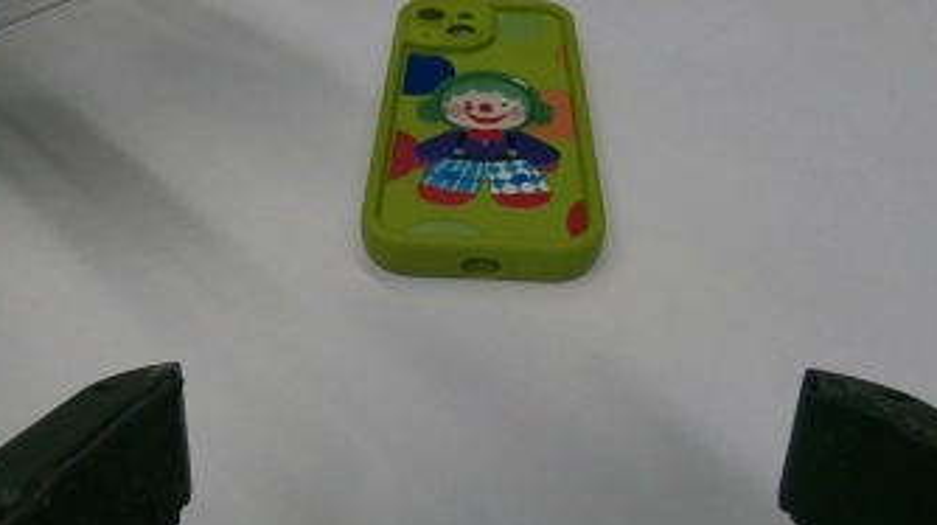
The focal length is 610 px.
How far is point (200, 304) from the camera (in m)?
0.185
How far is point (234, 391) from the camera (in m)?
0.167
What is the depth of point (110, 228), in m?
0.205
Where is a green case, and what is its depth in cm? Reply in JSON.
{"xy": [483, 209], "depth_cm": 19.0}
